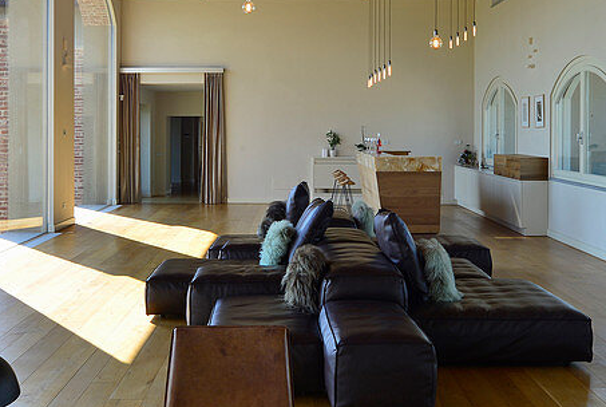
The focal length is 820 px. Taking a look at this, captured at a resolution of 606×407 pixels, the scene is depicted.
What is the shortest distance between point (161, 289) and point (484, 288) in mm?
2111

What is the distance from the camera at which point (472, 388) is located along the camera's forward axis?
4.34 m

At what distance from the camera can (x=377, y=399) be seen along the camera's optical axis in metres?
3.78

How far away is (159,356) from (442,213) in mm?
8567

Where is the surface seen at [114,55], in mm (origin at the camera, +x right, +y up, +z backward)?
(-3144, 2457, -13344)

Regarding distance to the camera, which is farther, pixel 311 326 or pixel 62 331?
pixel 62 331

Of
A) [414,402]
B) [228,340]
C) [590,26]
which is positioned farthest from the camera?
[590,26]

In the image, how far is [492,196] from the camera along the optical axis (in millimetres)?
11752

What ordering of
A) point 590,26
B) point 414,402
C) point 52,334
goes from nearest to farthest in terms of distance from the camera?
1. point 414,402
2. point 52,334
3. point 590,26

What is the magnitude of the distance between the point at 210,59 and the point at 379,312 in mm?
10468

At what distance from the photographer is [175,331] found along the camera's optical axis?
2089 mm

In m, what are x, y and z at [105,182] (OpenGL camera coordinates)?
(-3.24, 0.34, -13.14)

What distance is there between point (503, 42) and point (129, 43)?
6.15m

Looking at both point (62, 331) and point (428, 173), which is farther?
point (428, 173)

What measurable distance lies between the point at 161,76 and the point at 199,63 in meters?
0.71

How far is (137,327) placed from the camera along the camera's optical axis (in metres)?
5.39

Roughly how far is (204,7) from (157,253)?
6.76m

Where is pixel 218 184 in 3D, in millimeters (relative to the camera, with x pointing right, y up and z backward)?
(-1480, 340, -14115)

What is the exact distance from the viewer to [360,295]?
439 centimetres

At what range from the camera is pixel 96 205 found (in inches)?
506

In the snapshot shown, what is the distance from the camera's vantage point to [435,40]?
423 inches

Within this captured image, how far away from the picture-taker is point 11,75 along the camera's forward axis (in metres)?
9.12

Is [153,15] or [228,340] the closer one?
[228,340]
